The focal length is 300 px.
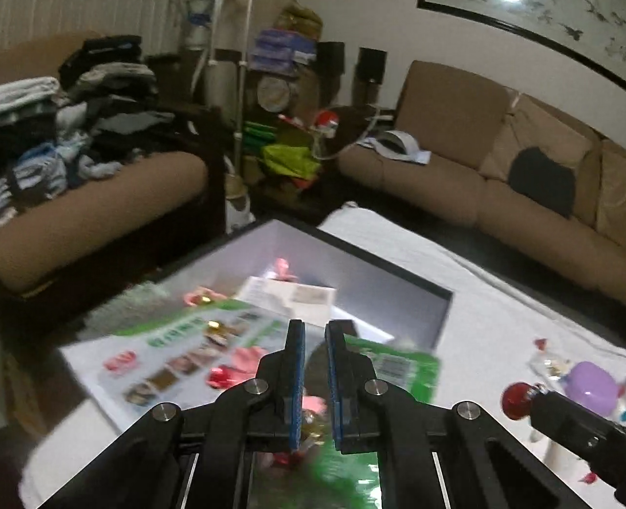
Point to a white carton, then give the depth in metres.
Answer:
[291, 296], 0.412 metres

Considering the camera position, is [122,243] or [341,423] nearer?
[341,423]

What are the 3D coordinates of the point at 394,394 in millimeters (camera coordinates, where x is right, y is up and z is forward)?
(23, -40, 76)

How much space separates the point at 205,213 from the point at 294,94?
42.19 inches

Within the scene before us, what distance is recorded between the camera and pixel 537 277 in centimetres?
93.2

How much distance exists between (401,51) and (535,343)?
1.782 meters

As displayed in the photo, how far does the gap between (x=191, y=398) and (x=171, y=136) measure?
90.8 cm

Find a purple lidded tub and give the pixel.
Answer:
(592, 381)

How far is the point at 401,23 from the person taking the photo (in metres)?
1.410

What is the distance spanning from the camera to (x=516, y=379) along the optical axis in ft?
1.196

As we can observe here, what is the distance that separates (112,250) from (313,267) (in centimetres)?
59.2

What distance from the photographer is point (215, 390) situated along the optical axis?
0.670 ft

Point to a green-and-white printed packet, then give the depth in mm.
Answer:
(183, 354), 231 mm

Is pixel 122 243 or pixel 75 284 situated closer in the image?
pixel 75 284

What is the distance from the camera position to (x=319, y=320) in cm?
36.3

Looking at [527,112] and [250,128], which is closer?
[527,112]

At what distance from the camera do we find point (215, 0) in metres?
0.768

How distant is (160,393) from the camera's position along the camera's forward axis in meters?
0.187

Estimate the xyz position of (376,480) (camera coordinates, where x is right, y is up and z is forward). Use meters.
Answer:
(0.039, -0.141, 0.146)

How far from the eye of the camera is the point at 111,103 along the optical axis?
2.210 ft
